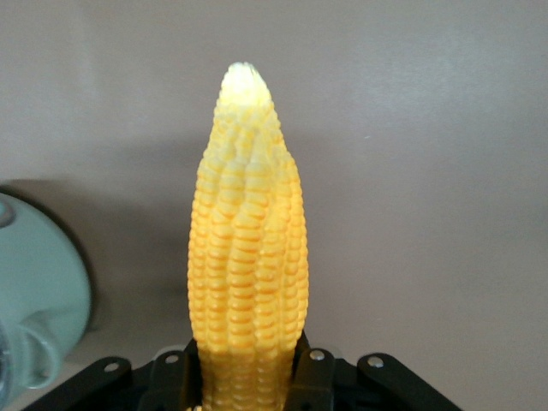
How much farther from the viewer is the point at column 36, row 211 than the point at column 282, row 247 in meters? A rough figure will do. Number only. 0.28
Need depth of the point at column 56, row 351 from the camera. (in meters) A rough figure will do. Number only. 0.33
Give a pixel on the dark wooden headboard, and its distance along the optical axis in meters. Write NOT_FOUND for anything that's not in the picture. NOT_FOUND
